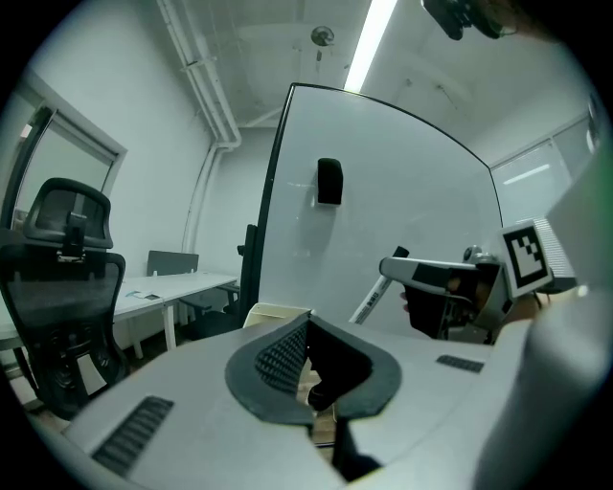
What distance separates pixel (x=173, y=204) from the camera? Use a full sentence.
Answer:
Relative to the camera, pixel (x=173, y=204) sits at a depth of 1.36 m.
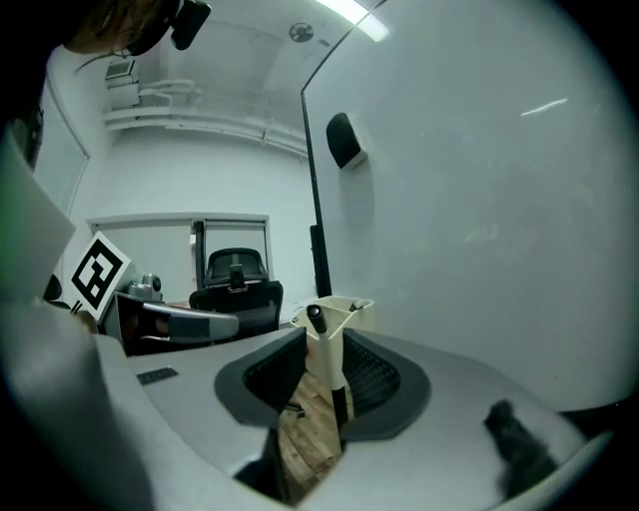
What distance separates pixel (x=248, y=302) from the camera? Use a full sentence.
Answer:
Relative to the camera, pixel (x=248, y=302) sits at a depth of 0.78 m.
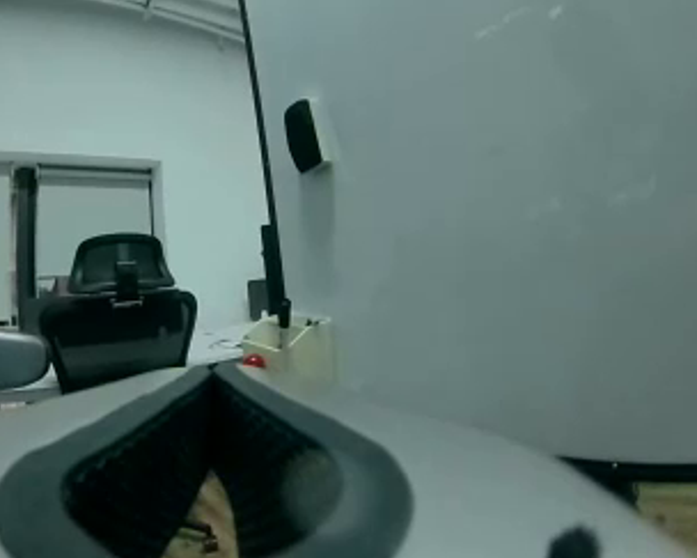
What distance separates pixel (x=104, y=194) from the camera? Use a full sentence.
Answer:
Relative to the camera, pixel (x=104, y=194) sits at a depth of 1.67 m.
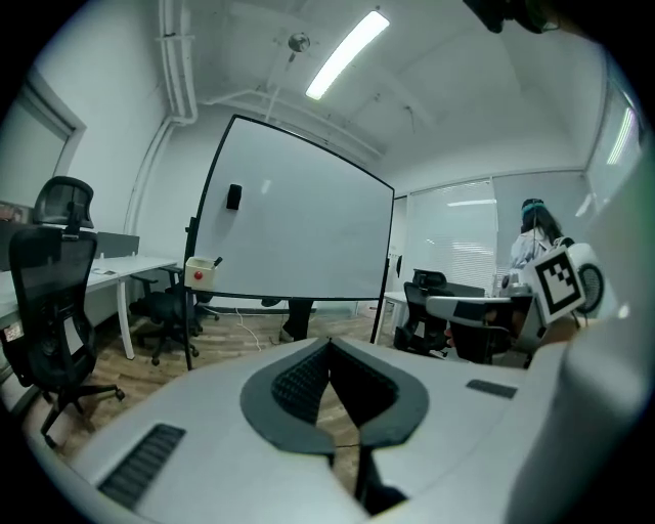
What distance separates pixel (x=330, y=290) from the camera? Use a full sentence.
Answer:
Relative to the camera, pixel (x=330, y=290) sits at a depth of 0.91 m.
